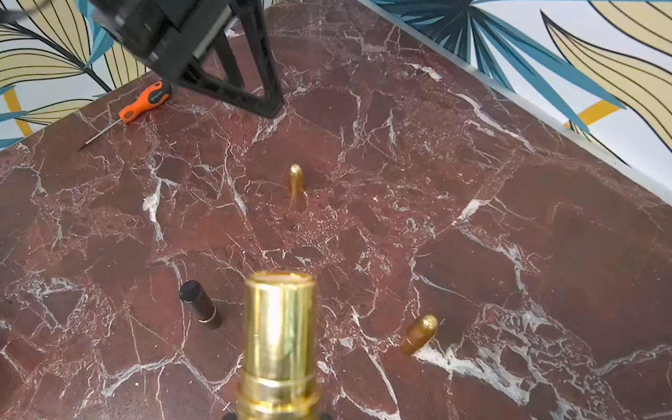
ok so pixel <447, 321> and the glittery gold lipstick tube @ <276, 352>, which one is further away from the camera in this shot Pixel <447, 321>.
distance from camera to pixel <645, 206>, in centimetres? ~44.7 cm.
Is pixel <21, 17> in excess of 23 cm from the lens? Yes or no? Yes.
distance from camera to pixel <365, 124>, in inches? ~19.5 in.
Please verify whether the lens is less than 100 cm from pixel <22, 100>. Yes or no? Yes.
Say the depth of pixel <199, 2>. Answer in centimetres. ~16.7 cm.
